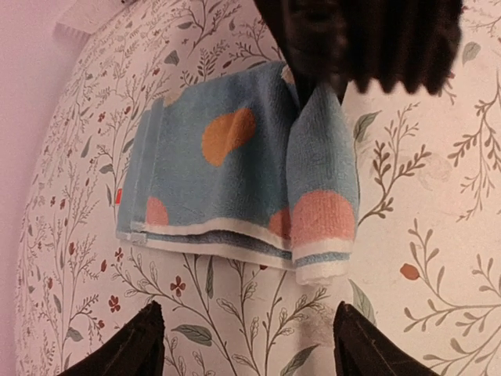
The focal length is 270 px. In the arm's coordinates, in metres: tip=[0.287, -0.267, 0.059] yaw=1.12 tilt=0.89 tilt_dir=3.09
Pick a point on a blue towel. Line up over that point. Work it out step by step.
Blue towel: pixel (239, 175)
Spot straight below the gripper: (291, 305)
Error right in the picture ≈ -0.023 m
Error up in the picture ≈ 0.075 m
Picture right, in the arm's axes = (cos(yaw), sin(yaw)) = (cos(1.12), sin(1.12)) = (0.436, 0.900)
Picture up, in the arm's axes = (-sin(yaw), cos(yaw)) = (-0.900, 0.436)
Move = error right × picture right + error up × picture up = -0.023 × (0.436, 0.900) + 0.075 × (-0.900, 0.436) = (-0.078, 0.012) m
New position = tip + move = (0.287, -0.267) + (-0.078, 0.012) = (0.209, -0.255) m
Length of the move = √((-0.078)² + 0.012²) = 0.079 m
Lined up before moving (within 0.02 m)? 0.079 ≥ 0.02, so no
